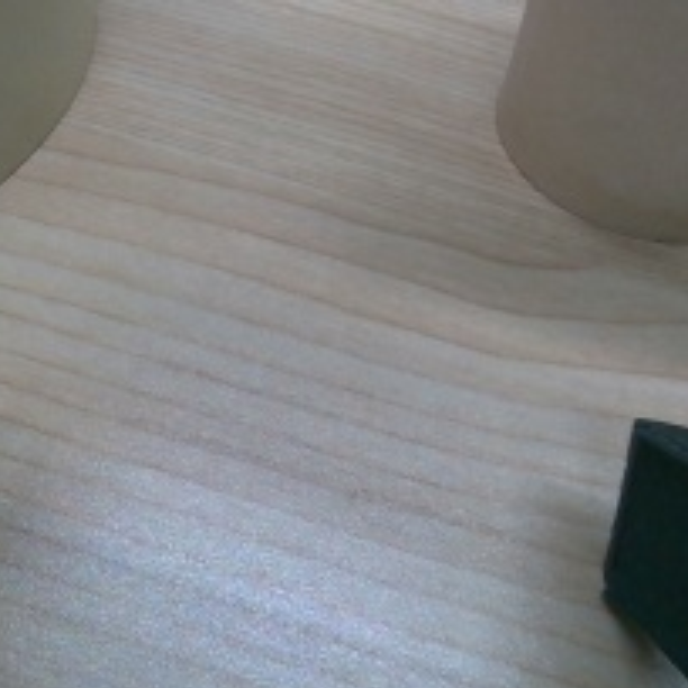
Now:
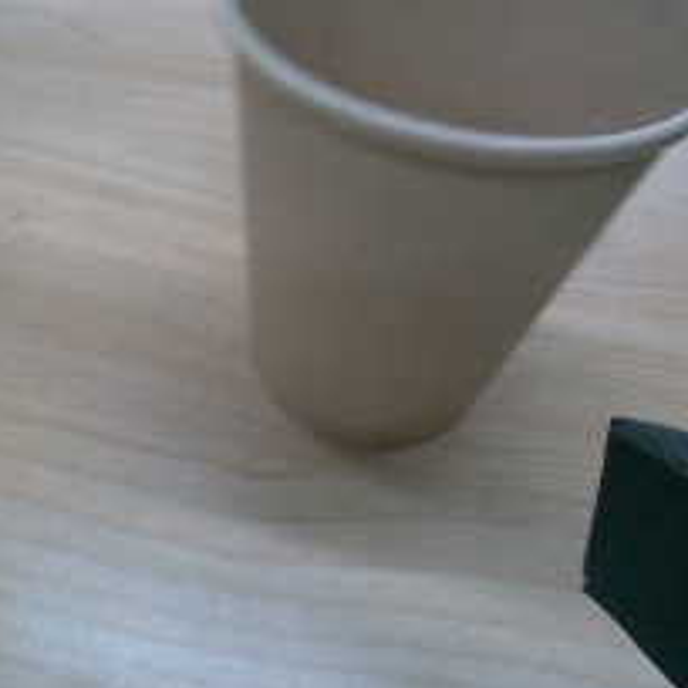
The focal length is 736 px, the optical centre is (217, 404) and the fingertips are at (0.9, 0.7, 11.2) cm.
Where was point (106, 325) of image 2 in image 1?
[315, 85]
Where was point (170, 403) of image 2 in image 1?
[400, 175]
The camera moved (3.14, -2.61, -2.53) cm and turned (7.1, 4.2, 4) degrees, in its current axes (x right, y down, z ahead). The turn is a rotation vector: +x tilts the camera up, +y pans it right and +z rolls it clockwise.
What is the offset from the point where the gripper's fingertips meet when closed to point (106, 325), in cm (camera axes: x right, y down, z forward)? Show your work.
In image 1: (315, 85)
Lens distortion: small
Without the rotation = (315, 85) rotated by (-7.1, -4.2, -4) degrees = (239, 186)
Parallax in y = 186 - 325 = -139 px
Pixels from centre = 186 - 404 = -218 px
Depth = (focal length · move down - pixels from centre · move ahead) / parallax = (736 · (-2.61) - (-218) · (-2.53)) / (-139) = (-1920.96 - 551.54) / (-139) = -2472.5 / (-139) = 17.8 cm
Right of the camera = (x - centre x) · depth / focal length = (106 - 217) · 17.8 / 736 = -2.7 cm
Down from the camera = (y - centre y) · depth / focal length = (325 - 404) · 17.8 / 736 = -1.9 cm
Offset = (right, down, depth) - fingertips = (-2.7, -1.9, 17.8) - (0.9, 0.7, 11.2) = (-3.6, -2.6, 6.6) cm
Between the fingers? no
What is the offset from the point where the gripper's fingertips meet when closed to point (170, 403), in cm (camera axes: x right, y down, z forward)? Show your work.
In image 1: (400, 175)
Lens distortion: small
Without the rotation = (400, 175) rotated by (-7.1, -4.2, -4) degrees = (326, 265)
Parallax in x = 326 - 170 = 156 px
Pixels from centre = 326 - 217 = 109 px
Depth = (focal length · move right - pixels from centre · move ahead) / parallax = (736 · 3.14 - 109 · (-2.53)) / 156 = (2311.04 - (-275.77)) / 156 = 2586.81 / 156 = 16.6 cm
Right of the camera = (x - centre x) · depth / focal length = (170 - 217) · 16.6 / 736 = -1.1 cm
Down from the camera = (y - centre y) · depth / focal length = (403 - 404) · 16.6 / 736 = 0.0 cm
Offset = (right, down, depth) - fingertips = (-1.1, 0.0, 16.6) - (0.9, 0.7, 11.2) = (-2.0, -0.7, 5.4) cm
Between the fingers? no
